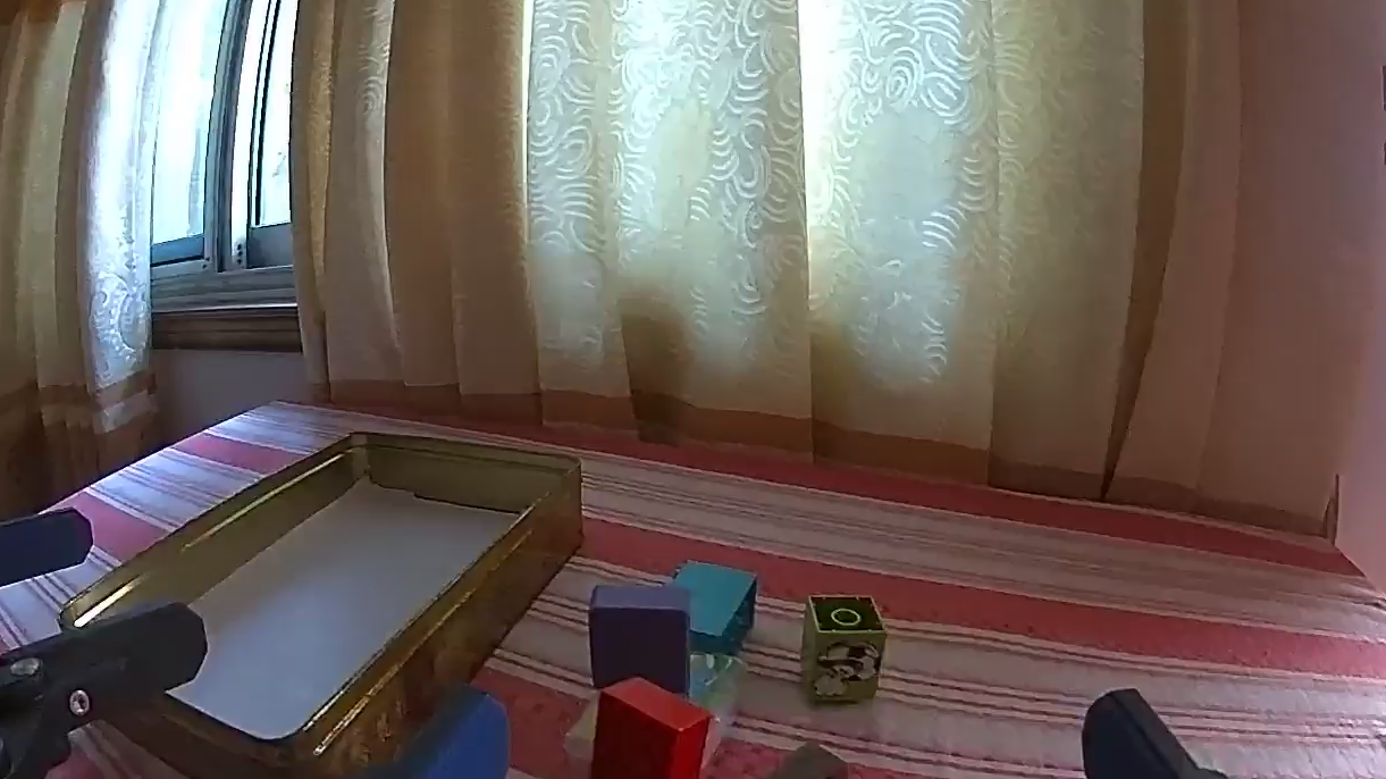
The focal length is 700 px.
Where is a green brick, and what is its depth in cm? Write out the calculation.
Location: (845, 635)
Edges: (844, 596), (844, 703)
Apparent size = 703 − 596 = 107 px
Physical size ≈ 4.9 cm
Distance = focal length × physical size ÷ apparent size = 700 × 4.9 ÷ 107 = 32.1 cm
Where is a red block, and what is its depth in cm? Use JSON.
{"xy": [649, 733], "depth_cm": 20.2}
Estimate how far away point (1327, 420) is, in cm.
50.2
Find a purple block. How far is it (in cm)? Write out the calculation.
Location: (637, 625)
Edges: (589, 640), (688, 640)
Apparent size = 688 − 589 = 99 px
Physical size ≈ 3.9 cm
Distance = focal length × physical size ÷ apparent size = 700 × 3.9 ÷ 99 = 27.6 cm
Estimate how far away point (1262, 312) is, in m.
0.478
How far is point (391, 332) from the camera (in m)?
0.614
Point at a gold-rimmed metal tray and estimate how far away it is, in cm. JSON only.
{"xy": [290, 589], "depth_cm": 32.4}
